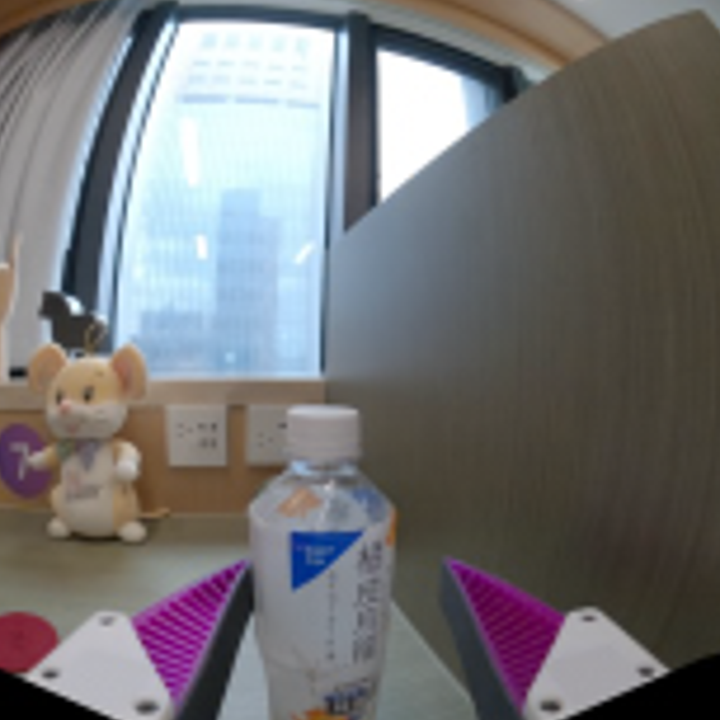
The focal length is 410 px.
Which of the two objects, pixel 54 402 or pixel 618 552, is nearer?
pixel 618 552

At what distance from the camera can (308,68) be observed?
126.6 centimetres

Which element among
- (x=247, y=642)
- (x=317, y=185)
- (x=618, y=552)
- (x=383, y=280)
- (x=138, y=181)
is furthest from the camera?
(x=317, y=185)

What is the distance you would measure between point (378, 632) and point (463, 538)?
12.3cm

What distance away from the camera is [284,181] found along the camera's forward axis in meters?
1.258

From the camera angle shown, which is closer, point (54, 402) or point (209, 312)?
point (54, 402)

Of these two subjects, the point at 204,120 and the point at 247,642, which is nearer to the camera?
the point at 247,642

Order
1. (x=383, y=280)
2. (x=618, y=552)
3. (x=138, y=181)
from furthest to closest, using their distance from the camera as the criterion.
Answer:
(x=138, y=181), (x=383, y=280), (x=618, y=552)

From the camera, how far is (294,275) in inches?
50.37

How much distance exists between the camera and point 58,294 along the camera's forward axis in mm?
547

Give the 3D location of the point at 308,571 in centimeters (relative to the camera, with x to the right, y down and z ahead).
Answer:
(-1.9, 8.0, 14.0)

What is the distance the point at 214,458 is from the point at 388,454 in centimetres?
30.0

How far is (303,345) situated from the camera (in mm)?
1295

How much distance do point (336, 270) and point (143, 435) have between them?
0.362 meters

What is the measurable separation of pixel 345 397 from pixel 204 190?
0.988 metres

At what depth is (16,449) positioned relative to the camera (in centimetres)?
45.5

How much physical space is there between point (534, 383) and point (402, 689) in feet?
0.781

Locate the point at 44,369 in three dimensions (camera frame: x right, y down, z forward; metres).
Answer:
(-0.421, 0.000, 0.432)

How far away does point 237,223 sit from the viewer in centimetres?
120.5

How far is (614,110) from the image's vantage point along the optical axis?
0.127 m

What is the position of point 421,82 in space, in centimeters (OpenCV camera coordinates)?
(25.8, -113.2, 136.6)

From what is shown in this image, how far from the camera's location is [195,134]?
1136 millimetres

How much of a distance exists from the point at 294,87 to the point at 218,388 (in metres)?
1.258
